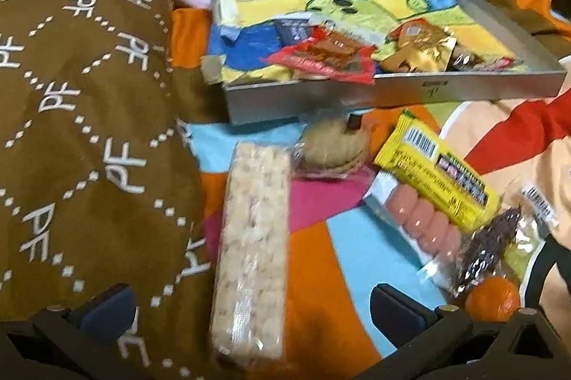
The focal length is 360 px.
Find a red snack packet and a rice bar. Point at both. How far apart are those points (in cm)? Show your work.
Red snack packet: pixel (328, 54), depth ≈ 27.8 cm
Rice bar: pixel (249, 293), depth ≈ 16.6 cm
Gap across the image ≈ 17.5 cm
Depth gap = 27.8 - 16.6 = 11.2 cm
Straight-line distance = √(gap across the image² + depth gap²) = √(17.5² + 11.2²) = 20.8 cm
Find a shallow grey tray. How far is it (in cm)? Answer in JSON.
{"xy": [268, 100], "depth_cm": 25.8}
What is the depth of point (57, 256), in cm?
15.0
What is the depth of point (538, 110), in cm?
25.7
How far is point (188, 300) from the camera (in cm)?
18.7
